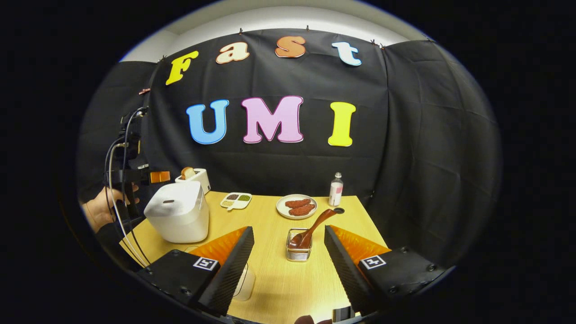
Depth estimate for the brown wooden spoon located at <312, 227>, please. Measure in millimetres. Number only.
377
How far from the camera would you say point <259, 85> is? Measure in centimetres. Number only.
71
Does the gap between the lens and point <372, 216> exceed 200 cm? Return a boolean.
false
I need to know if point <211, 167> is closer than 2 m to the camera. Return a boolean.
true
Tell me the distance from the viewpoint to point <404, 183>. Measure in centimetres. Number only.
67
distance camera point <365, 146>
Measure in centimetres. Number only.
81
